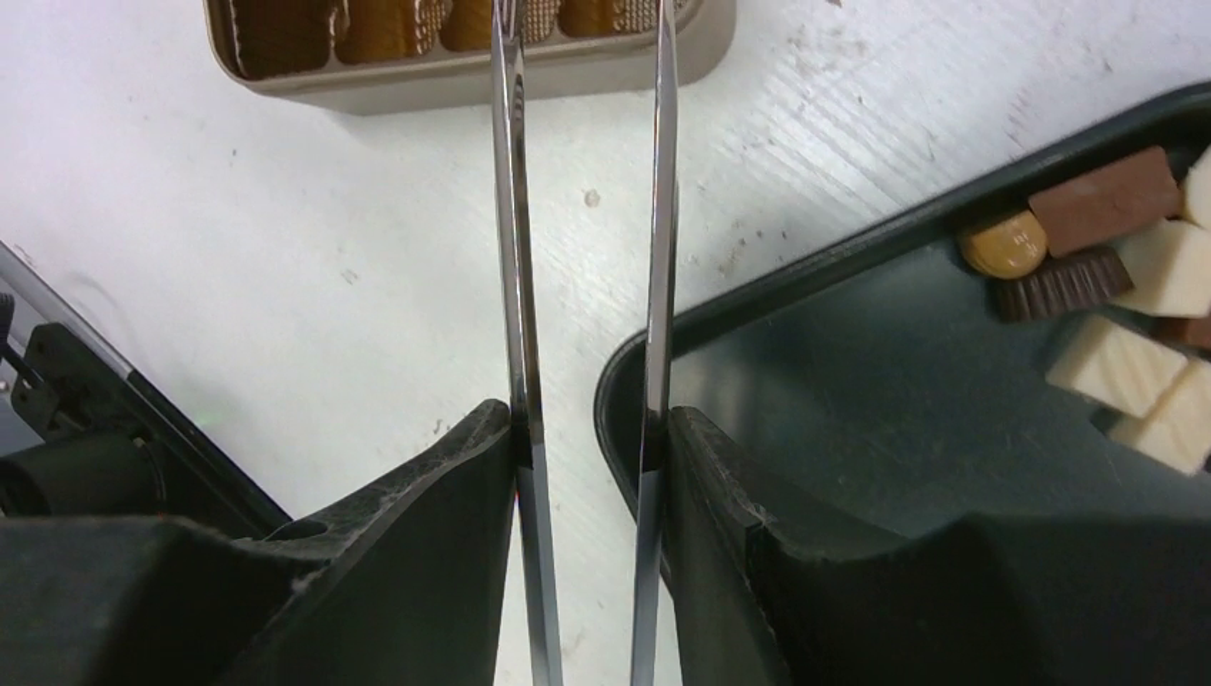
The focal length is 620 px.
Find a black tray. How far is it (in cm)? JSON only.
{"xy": [851, 363], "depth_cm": 23.3}
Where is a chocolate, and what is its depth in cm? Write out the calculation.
Location: (1124, 196)
Edge pixels: (1094, 170), (1120, 235)
Span in pixels = sqrt((1120 - 1094)**2 + (235 - 170)**2) = 70 px
Physical span ~ 2.1 cm
Distance from the camera = focal length * physical span / span in pixels = 620 * 2.1 / 70 = 18.6 cm
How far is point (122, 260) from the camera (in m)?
0.340
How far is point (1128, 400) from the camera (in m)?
0.196
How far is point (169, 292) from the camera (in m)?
0.334
